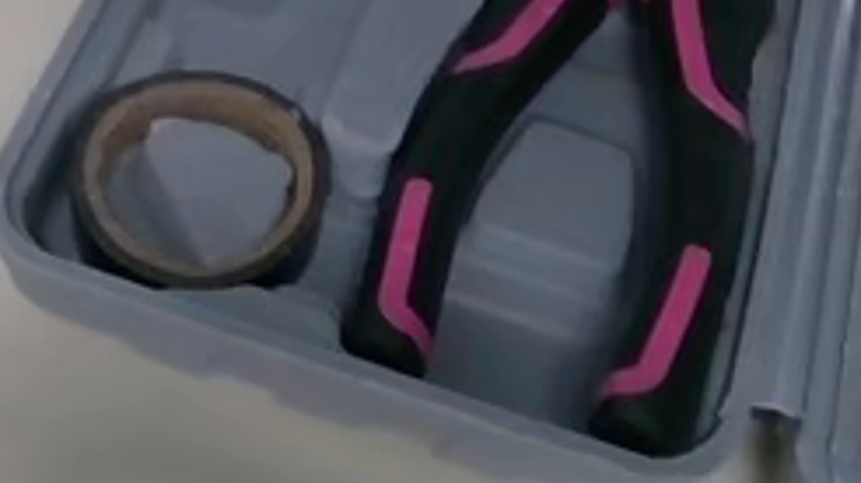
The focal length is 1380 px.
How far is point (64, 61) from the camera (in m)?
0.230
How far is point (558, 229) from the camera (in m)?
0.235
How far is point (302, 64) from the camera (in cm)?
24.7
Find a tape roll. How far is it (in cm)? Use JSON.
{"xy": [197, 96], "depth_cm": 23.4}
